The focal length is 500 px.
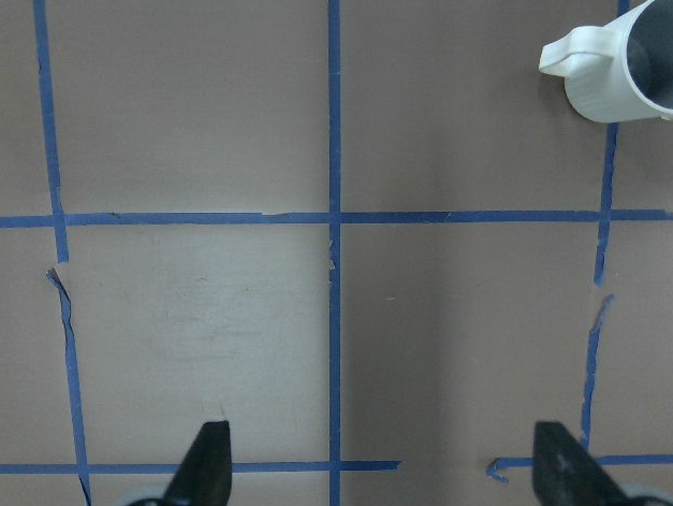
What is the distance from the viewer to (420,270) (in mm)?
444

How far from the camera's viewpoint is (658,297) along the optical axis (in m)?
0.45

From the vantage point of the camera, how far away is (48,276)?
441 millimetres

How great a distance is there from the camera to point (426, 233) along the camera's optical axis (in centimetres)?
43.9

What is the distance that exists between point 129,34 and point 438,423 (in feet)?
1.43

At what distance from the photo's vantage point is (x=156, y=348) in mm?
453

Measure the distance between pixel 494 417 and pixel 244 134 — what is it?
1.132 feet

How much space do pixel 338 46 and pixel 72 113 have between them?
22.9 cm

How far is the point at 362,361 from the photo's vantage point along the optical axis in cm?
45.8

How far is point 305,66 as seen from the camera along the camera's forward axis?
0.41 metres

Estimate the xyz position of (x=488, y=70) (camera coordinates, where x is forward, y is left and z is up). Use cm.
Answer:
(41.6, -12.7, 15.3)

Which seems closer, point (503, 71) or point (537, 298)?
point (503, 71)

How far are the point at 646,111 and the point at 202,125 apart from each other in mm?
336

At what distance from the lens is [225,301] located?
17.58 inches

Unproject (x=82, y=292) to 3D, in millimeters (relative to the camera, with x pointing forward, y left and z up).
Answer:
(444, 226, -35)

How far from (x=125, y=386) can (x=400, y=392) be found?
255 millimetres

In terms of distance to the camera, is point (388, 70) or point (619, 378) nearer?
point (388, 70)

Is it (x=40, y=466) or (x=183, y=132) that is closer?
(x=183, y=132)

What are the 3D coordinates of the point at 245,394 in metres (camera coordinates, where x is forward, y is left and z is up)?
(0.462, 0.085, -0.132)

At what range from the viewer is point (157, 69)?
41.3 cm

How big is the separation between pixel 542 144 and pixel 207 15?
30.0cm
